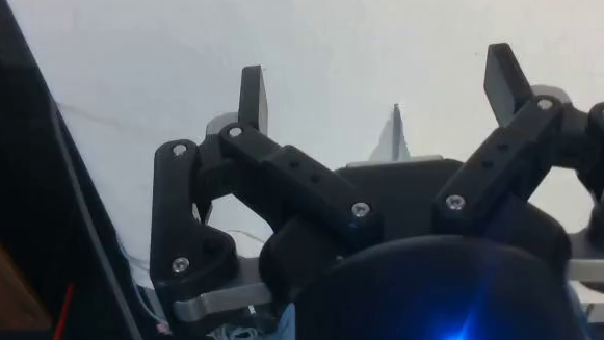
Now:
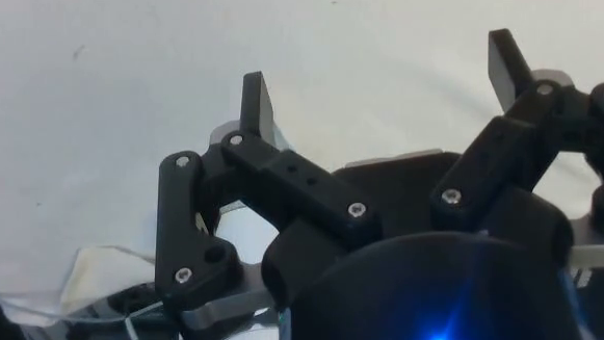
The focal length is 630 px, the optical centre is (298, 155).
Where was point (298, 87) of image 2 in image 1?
[431, 117]
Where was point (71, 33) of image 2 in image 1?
[260, 56]
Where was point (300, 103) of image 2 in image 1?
[430, 129]
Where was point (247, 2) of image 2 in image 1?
[407, 45]
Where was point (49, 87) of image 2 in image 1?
[230, 96]
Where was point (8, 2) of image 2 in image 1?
[219, 28]
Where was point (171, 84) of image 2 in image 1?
[326, 103]
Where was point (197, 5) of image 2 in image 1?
[365, 44]
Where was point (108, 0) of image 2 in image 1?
[296, 34]
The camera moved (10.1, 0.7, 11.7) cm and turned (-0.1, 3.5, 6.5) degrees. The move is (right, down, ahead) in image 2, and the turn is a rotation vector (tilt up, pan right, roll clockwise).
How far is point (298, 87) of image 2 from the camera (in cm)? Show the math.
Same point in image 1: (431, 117)
Lens distortion: small
Corrected for the turn = (431, 117) rotated by (0.1, -3.5, -6.5) degrees = (386, 104)
Shift in x = 386 - 298 = 88 px
Pixels from centre = 386 - 298 = 88 px
Depth = (focal length × move right - pixels from centre × move ahead) / shift = (630 × 10.1 - 88 × 11.7) / 88 = (6363 - 1029.6) / 88 = 5333.4 / 88 = 60.6 cm
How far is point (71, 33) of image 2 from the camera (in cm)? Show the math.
Same point in image 1: (260, 56)
Lens distortion: small
Corrected for the turn = (260, 56) rotated by (0.1, -3.5, -6.5) degrees = (210, 61)
Shift in x = 210 - 71 = 139 px
Pixels from centre = 210 - 298 = -88 px
Depth = (focal length × move right - pixels from centre × move ahead) / shift = (630 × 10.1 - (-88) × 11.7) / 139 = (6363 - (-1029.6)) / 139 = 7392.6 / 139 = 53.2 cm
